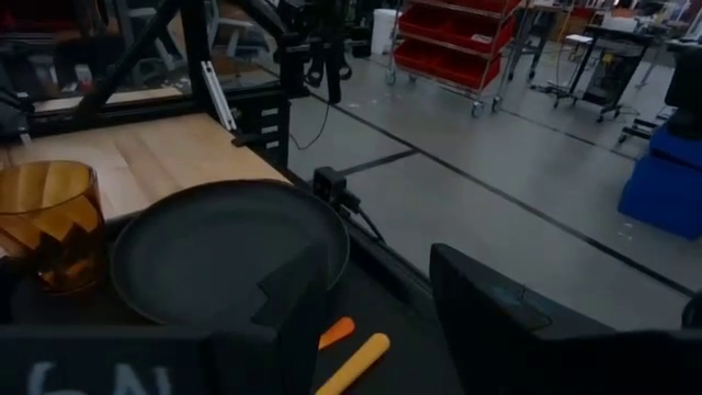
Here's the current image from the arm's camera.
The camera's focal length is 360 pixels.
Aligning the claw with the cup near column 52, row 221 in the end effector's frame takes 268 mm left and 63 mm down.
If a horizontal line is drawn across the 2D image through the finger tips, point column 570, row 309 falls below it.
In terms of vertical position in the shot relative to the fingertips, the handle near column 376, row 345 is further down.
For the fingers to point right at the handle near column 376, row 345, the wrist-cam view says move down.
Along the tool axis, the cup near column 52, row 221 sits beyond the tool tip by 178 mm.
